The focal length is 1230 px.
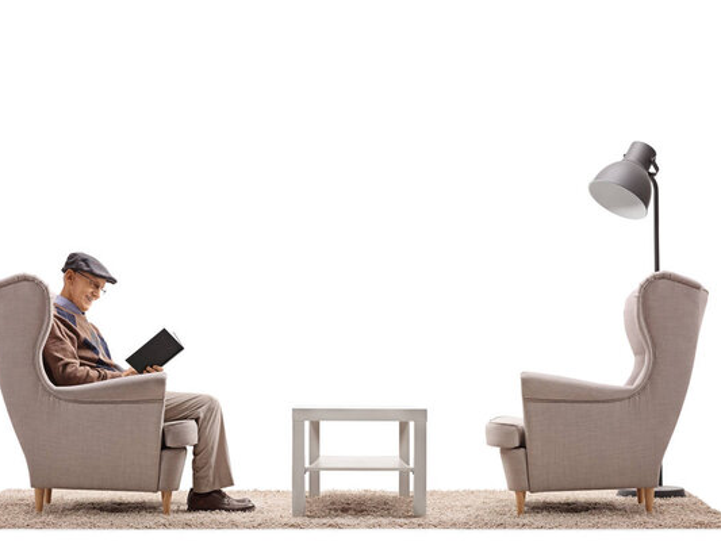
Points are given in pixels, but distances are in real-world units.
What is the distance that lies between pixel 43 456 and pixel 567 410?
248 centimetres

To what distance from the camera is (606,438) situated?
5837mm

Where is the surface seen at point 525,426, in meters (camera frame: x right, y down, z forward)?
(0.78, 0.74, 5.83)

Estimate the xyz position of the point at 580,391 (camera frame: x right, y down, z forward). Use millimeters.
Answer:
(1041, 572, 5831)

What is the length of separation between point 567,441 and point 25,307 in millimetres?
2625

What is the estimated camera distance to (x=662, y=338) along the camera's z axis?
233 inches

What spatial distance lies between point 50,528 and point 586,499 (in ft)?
8.88

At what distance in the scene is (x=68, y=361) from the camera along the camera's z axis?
5.90 meters

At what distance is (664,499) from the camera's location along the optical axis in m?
6.37

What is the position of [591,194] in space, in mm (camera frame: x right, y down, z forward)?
(1265, -418, 6752)

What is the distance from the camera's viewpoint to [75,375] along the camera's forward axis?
19.3 feet

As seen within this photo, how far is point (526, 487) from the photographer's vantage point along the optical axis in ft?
19.1

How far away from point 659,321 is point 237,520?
2.21 m

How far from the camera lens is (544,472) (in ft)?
19.0

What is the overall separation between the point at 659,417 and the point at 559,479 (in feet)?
1.89

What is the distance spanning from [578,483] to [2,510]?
9.03ft

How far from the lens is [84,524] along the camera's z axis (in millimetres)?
5538

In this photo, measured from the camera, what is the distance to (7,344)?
5786 millimetres
